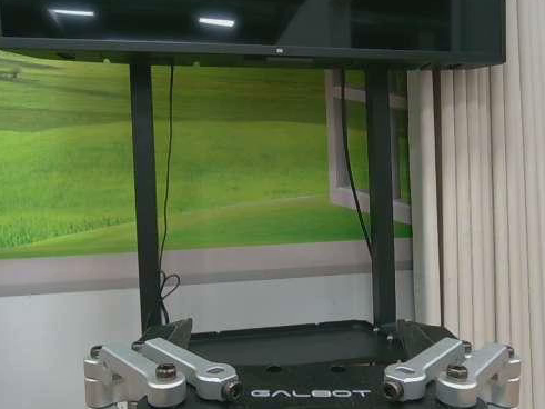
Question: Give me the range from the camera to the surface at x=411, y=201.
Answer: 109.1 cm

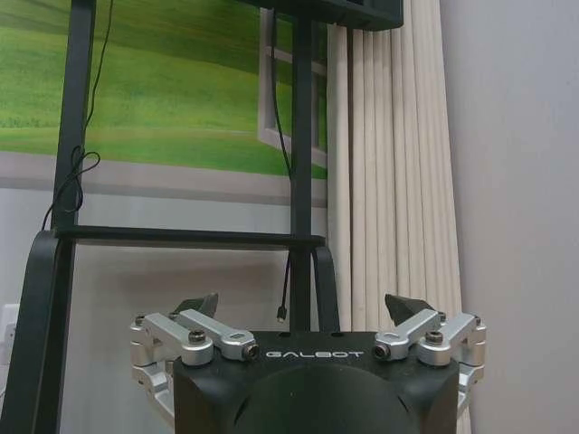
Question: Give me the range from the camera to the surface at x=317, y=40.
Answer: 106.6 cm

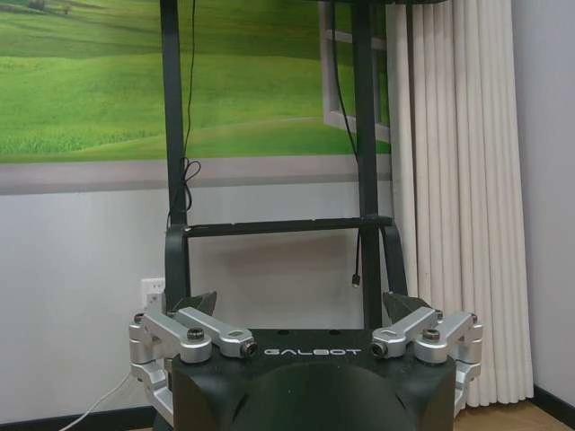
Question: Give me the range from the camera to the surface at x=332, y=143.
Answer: 107.3 cm

